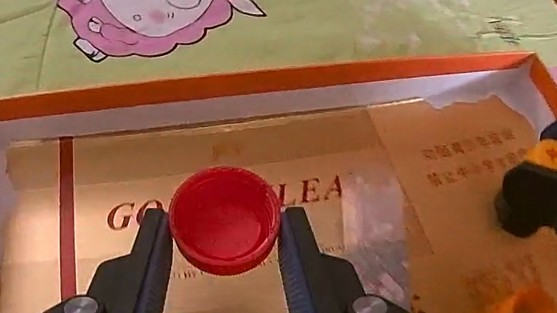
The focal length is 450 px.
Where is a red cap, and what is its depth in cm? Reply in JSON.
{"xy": [225, 213], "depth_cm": 12.3}
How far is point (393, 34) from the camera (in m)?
0.266
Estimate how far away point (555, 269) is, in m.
0.170
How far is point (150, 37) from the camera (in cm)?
24.9
